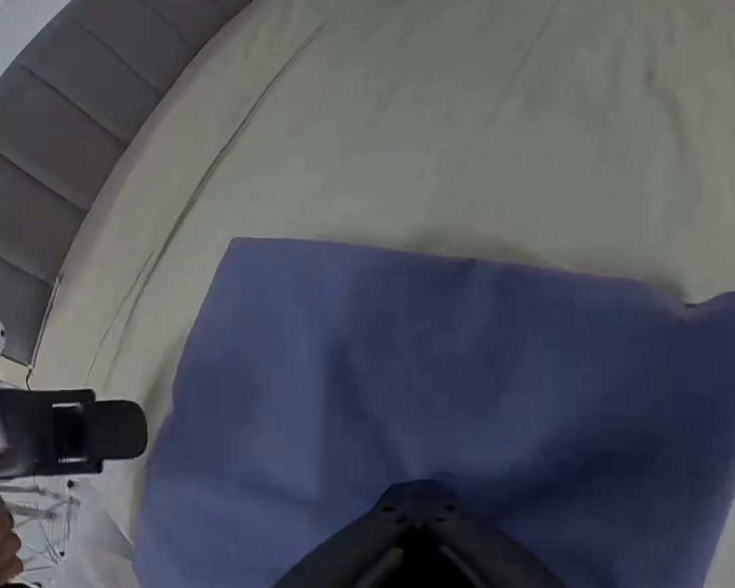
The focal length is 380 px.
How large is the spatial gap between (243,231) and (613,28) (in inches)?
11.23

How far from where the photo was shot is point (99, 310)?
36.6 cm

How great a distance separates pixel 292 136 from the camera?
28.2 centimetres

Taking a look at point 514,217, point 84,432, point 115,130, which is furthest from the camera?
point 115,130

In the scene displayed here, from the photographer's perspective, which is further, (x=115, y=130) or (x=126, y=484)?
(x=115, y=130)

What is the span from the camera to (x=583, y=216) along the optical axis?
0.139m

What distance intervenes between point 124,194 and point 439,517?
2.003 feet

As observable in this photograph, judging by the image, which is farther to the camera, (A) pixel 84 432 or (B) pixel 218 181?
(B) pixel 218 181

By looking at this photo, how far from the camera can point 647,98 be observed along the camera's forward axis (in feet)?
0.470

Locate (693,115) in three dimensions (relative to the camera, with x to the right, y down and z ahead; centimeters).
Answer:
(15.3, -9.3, 12.7)

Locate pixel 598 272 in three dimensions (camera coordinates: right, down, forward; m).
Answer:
(0.087, -0.010, 0.126)

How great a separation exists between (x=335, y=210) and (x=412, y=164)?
0.050 m

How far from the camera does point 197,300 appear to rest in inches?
9.98

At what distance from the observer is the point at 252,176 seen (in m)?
0.286

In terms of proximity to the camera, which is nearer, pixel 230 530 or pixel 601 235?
pixel 601 235

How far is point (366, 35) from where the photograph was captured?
313mm

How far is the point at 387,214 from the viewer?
0.193m

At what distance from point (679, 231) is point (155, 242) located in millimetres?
399

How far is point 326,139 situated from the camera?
0.255 metres

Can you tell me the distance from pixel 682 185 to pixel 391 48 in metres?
0.247

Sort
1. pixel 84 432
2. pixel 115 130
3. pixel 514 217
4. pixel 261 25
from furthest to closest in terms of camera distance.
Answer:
pixel 115 130
pixel 261 25
pixel 84 432
pixel 514 217

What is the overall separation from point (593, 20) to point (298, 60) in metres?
0.290

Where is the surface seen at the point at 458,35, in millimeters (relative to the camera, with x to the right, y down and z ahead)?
(62, -196, 242)
